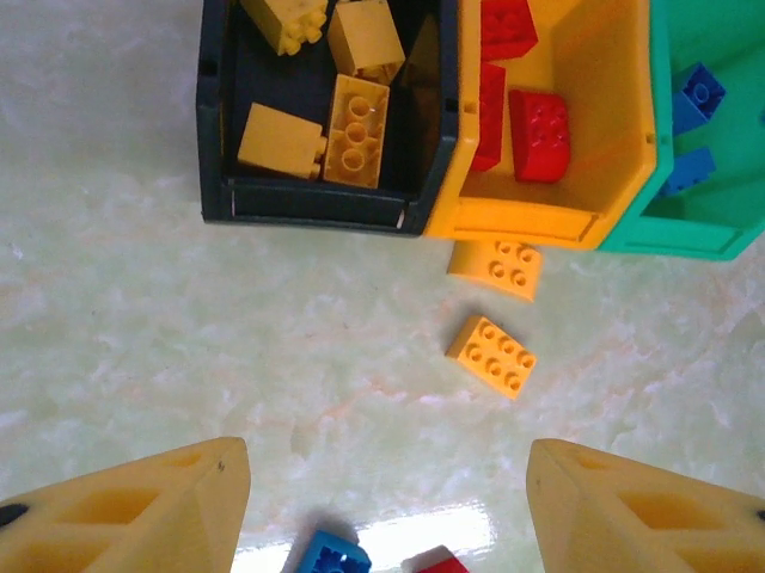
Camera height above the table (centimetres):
28
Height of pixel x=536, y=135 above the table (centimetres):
3
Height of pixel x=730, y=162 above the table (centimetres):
4
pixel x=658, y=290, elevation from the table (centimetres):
0
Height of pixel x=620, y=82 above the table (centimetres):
6
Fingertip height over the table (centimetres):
19
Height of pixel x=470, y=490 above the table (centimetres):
0
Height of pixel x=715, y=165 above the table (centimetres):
3
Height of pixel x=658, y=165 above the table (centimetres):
8
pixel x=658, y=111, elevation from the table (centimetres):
8
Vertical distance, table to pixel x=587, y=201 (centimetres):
4
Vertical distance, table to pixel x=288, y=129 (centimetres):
3
